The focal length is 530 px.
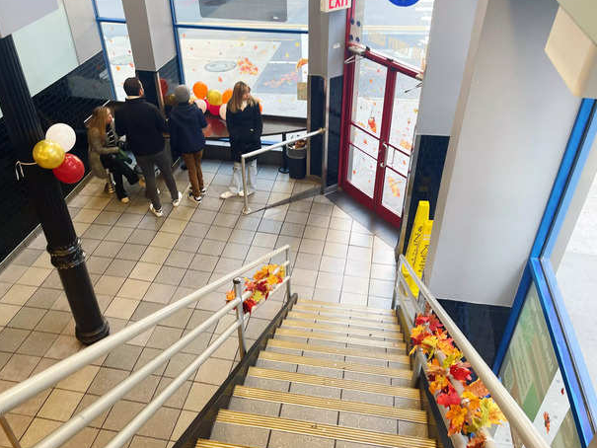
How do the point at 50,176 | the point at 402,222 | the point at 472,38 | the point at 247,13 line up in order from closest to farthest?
the point at 472,38, the point at 50,176, the point at 402,222, the point at 247,13

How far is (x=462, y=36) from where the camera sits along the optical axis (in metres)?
4.49

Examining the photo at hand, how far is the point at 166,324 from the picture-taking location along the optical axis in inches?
205

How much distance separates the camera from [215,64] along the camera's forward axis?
7.63 m

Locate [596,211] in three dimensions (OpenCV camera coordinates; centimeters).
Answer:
(170, -7, 302)

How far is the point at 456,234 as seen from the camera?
3565 mm

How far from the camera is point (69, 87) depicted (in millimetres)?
6868

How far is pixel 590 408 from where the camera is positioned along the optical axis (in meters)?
2.53

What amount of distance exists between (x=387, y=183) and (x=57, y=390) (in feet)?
14.7

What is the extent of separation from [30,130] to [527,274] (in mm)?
3608

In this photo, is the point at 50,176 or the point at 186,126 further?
the point at 186,126

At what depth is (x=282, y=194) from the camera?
7385 mm

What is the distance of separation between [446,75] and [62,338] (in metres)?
4.33

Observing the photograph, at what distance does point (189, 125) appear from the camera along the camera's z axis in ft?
21.7

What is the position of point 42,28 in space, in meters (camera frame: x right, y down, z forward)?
(-3.04, -2.33, 6.30)

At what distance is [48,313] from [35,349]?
1.62 ft

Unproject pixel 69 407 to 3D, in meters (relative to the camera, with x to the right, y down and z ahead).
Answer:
(-1.89, 1.51, 4.30)

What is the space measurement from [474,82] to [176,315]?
3.71 meters

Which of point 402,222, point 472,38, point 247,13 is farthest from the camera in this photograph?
point 247,13

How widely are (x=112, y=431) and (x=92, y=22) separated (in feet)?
18.2

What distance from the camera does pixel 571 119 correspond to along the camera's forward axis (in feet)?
10.1

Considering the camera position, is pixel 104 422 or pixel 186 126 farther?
pixel 186 126

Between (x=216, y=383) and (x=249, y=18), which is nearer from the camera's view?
(x=216, y=383)
